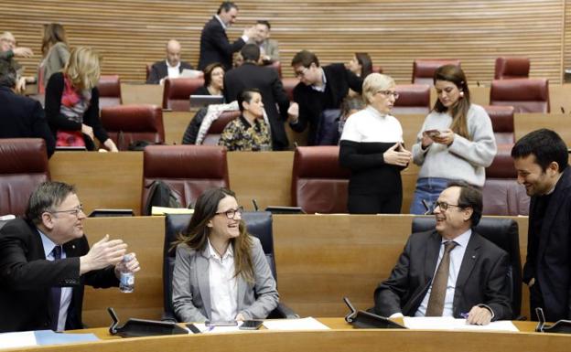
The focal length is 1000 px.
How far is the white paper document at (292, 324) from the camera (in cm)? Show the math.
Edges: (263, 325), (325, 325)
Real span across the view ≈ 20.7 cm
Apparent span = 325 - 263 = 62 px
Depth = focal length × real span / apparent span = 1000 × 20.7 / 62 = 333.9 cm
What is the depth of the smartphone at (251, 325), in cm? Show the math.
Edges: (240, 325), (262, 325)
Real span across the view ≈ 7.2 cm
Apparent span = 262 - 240 = 22 px
Depth = focal length × real span / apparent span = 1000 × 7.2 / 22 = 327.3 cm
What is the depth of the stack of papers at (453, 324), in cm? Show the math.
Edges: (403, 323), (515, 325)
Real span across the view ≈ 37.5 cm
Apparent span = √((515 - 403)² + (325 - 323)²) = 112 px
Depth = focal length × real span / apparent span = 1000 × 37.5 / 112 = 334.8 cm
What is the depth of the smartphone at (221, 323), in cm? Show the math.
Edges: (204, 323), (238, 323)
Real span across the view ≈ 11.0 cm
Apparent span = 238 - 204 = 34 px
Depth = focal length × real span / apparent span = 1000 × 11.0 / 34 = 323.5 cm
